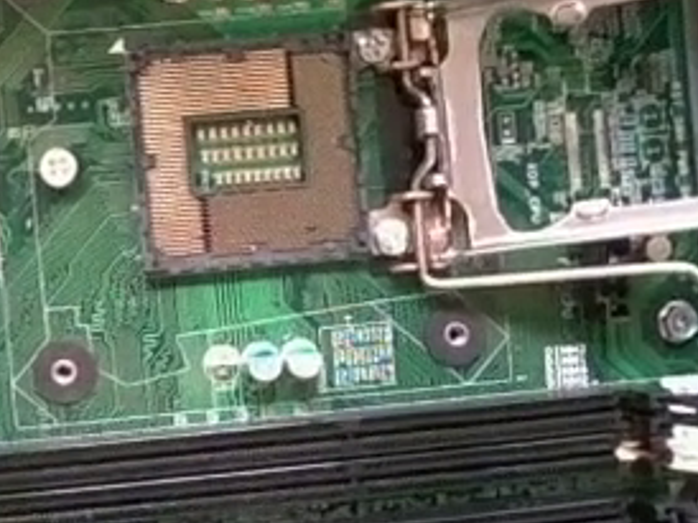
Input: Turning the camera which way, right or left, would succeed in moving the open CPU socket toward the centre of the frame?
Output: left
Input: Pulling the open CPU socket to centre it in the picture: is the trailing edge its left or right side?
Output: left
